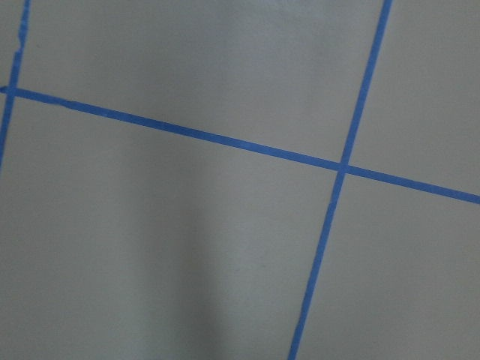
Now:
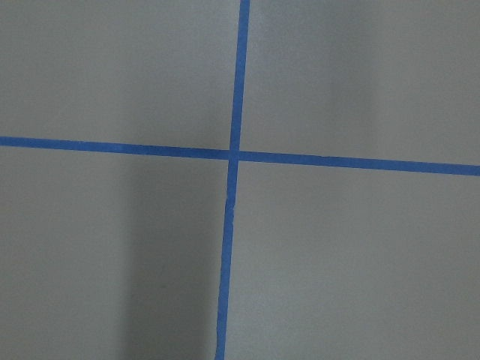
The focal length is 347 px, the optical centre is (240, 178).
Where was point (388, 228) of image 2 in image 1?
[442, 245]
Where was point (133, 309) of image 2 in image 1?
[215, 281]
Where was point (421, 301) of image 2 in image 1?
[455, 307]
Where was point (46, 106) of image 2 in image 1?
[161, 92]
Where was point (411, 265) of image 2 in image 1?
[453, 278]
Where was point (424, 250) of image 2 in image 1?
[467, 267]
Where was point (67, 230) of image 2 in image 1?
[166, 206]
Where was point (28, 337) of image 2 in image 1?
[118, 292]
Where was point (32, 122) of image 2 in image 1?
[146, 105]
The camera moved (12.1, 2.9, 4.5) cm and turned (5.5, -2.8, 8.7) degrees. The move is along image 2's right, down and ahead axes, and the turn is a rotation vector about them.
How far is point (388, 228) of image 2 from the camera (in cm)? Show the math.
Match in image 1: (442, 245)
Lens distortion: small
With the camera's turn undone = (442, 245) rotated by (-5.5, 2.8, -8.7) degrees = (481, 248)
Disparity in x = 481 - 388 = 93 px
Pixels from centre = 481 - 240 = 241 px
Depth = (focal length · move right - pixels from centre · move ahead) / disparity = (347 · 12.1 - 241 · 4.5) / 93 = (4198.7 - 1084.5) / 93 = 3114.2 / 93 = 33.5 cm
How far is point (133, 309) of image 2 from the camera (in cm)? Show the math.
Match in image 1: (215, 281)
Lens distortion: small
With the camera's turn undone = (215, 281) rotated by (-5.5, 2.8, -8.7) degrees = (250, 320)
Disparity in x = 250 - 133 = 117 px
Pixels from centre = 250 - 240 = 10 px
Depth = (focal length · move right - pixels from centre · move ahead) / disparity = (347 · 12.1 - 10 · 4.5) / 117 = (4198.7 - 45) / 117 = 4153.7 / 117 = 35.5 cm
